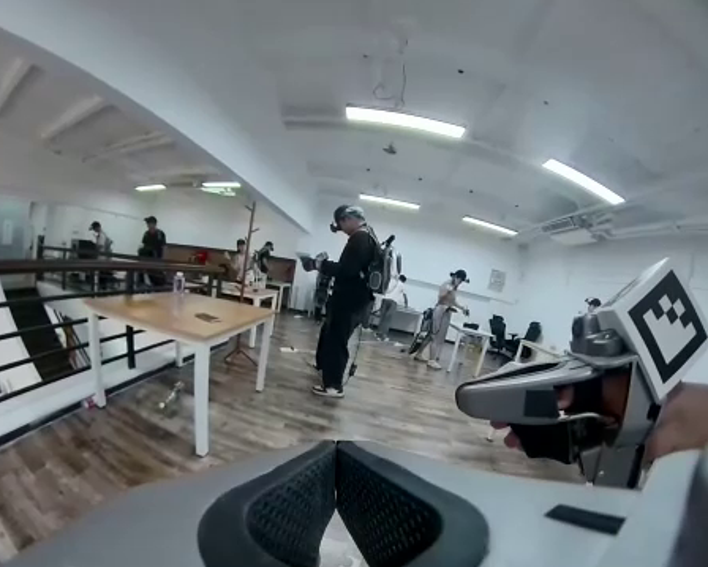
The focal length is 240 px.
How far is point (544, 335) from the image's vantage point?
440.9cm

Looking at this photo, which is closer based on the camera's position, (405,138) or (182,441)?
(182,441)

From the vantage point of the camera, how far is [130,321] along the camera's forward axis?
37.64 inches

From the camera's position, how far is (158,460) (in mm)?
822

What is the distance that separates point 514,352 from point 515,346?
15.3 cm

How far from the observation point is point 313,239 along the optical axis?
6.057m

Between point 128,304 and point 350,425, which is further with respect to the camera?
point 350,425

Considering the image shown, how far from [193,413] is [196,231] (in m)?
5.857

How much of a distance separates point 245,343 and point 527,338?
19.172 ft

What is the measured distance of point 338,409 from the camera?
74.62 inches

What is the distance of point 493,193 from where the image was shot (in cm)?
442.0

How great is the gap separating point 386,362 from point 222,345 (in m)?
2.408

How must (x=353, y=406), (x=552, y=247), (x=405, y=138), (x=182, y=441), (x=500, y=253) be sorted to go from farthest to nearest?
(x=500, y=253) → (x=552, y=247) → (x=405, y=138) → (x=353, y=406) → (x=182, y=441)

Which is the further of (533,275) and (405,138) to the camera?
(533,275)

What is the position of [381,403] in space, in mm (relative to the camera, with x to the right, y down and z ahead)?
(292, 1183, 2174)

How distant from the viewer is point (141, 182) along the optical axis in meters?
5.039

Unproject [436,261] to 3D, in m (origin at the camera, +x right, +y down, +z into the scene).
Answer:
(2.095, -0.588, 6.001)

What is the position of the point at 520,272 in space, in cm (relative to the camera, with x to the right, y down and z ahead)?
(451.1, -42.3, 591.9)

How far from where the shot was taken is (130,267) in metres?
1.436

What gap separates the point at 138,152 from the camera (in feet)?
12.821

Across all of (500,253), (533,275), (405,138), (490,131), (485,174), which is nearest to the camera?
(490,131)

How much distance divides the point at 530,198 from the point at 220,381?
573.3 centimetres

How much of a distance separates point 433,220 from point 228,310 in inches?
221.98
